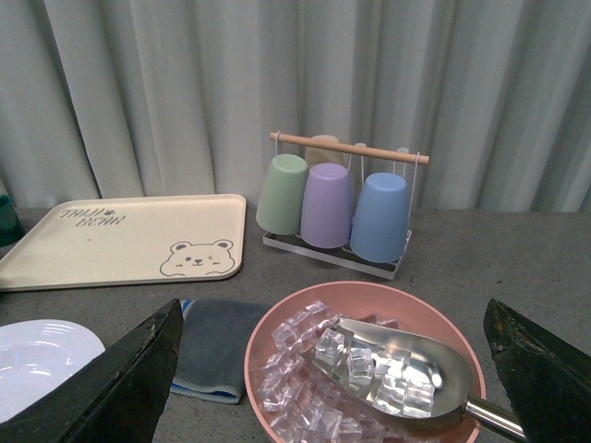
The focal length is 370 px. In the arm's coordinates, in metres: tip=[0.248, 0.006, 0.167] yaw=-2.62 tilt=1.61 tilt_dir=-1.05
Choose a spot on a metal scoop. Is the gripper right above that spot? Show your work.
Metal scoop: at (443, 363)
Going straight down, the gripper lands: below the image
Offset right in the image: about 0.111 m
Offset up in the image: about 0.141 m
Image right, in the arm's axes = (cos(yaw), sin(yaw)) = (cos(-2.62), sin(-2.62)) = (-0.867, -0.498)
Image up, in the arm's axes = (-sin(yaw), cos(yaw)) = (0.498, -0.867)
Move = offset right * image right + offset up * image up = 0.111 * (-0.867, -0.498) + 0.141 * (0.498, -0.867) = (-0.026, -0.178) m
New position = tip + move = (0.248, 0.006) + (-0.026, -0.178) = (0.222, -0.172) m
Length of the move = sqrt((-0.026)^2 + (-0.178)^2) = 0.180 m
Lined up (within 0.02 m)? 0.180 >= 0.02, so no
